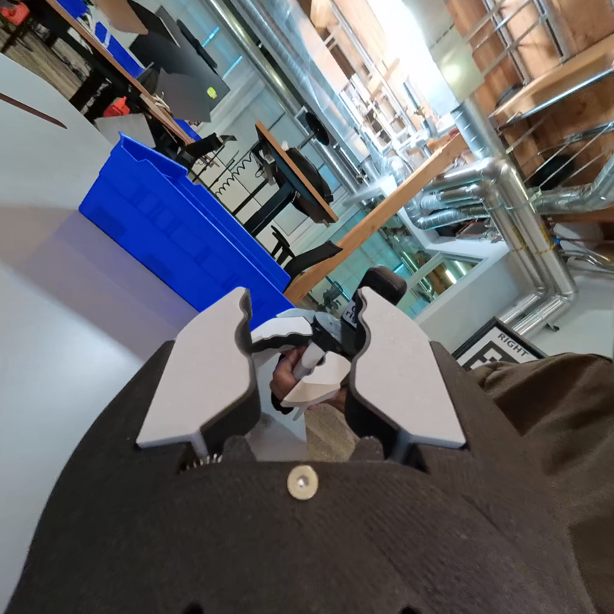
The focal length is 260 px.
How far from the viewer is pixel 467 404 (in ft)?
0.228

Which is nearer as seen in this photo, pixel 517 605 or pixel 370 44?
pixel 517 605

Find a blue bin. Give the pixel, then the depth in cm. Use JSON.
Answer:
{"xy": [172, 212], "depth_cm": 30.0}

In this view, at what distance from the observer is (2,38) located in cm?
267.8

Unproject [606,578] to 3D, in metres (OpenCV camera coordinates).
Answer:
(0.216, 0.197, 0.186)

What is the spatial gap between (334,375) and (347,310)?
107 mm

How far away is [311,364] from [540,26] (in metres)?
3.495

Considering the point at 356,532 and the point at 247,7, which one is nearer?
the point at 356,532

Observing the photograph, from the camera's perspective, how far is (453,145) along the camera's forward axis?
2.724 m

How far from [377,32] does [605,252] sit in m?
3.659

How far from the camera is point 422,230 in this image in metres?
4.350

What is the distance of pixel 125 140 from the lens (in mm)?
286

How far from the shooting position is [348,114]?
417.9cm

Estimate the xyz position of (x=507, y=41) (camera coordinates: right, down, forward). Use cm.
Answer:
(178.2, -236.2, 229.1)

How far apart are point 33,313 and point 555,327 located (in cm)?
360.0

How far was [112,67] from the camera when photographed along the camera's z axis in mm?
1972

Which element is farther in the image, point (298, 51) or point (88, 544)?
point (298, 51)

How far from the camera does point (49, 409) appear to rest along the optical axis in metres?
0.144
